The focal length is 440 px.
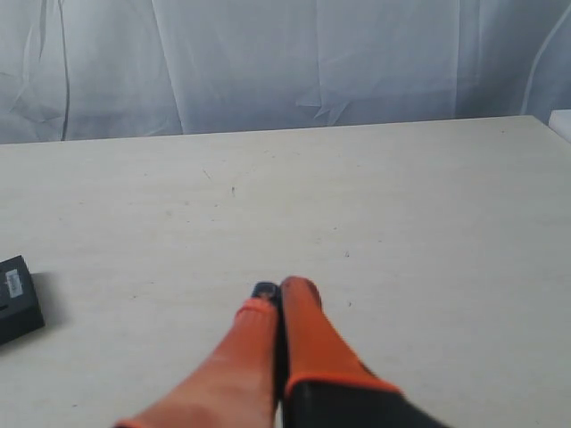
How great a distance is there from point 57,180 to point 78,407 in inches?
14.79

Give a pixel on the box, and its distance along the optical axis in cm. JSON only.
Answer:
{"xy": [16, 299], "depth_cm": 37.0}

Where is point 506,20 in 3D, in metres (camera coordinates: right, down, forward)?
(0.339, -0.269, 0.678)

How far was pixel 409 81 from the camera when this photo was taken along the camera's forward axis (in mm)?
733

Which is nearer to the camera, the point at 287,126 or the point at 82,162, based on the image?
the point at 82,162

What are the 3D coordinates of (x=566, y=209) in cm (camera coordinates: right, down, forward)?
(30.3, 1.4, 47.6)

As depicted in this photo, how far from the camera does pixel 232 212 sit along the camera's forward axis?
1.682ft

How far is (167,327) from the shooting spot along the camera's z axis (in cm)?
37.0

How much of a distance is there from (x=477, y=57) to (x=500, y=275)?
0.44 m

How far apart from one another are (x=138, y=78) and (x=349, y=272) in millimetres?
531

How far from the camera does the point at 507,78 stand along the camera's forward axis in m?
0.73

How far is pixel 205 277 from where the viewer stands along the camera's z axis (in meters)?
0.42

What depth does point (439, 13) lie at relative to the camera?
0.68m

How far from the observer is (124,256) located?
45.5 centimetres

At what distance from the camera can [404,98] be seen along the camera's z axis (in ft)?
2.46

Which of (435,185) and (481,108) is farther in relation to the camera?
(481,108)

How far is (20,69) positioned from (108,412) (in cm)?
66.1

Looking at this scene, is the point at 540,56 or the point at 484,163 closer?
the point at 484,163
